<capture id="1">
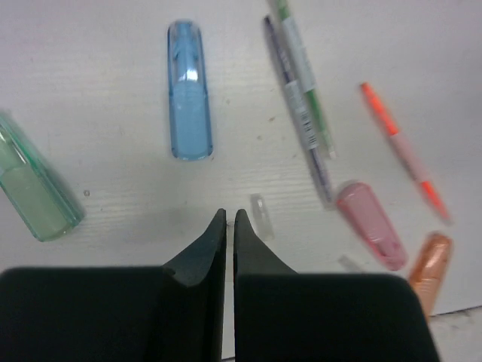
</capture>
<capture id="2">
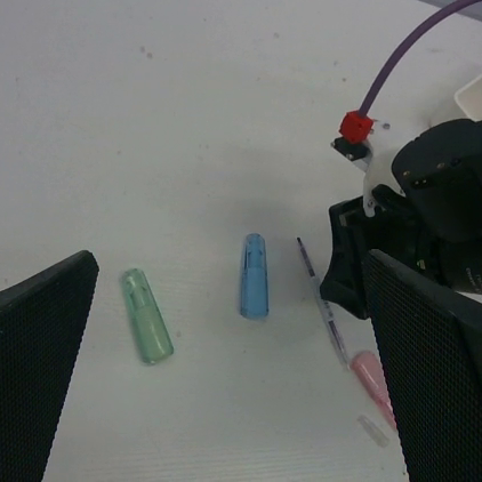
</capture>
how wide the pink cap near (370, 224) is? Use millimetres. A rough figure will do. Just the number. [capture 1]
27
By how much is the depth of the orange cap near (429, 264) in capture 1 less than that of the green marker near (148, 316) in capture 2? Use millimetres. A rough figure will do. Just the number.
141
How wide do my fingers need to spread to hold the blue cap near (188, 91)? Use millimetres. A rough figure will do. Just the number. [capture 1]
24
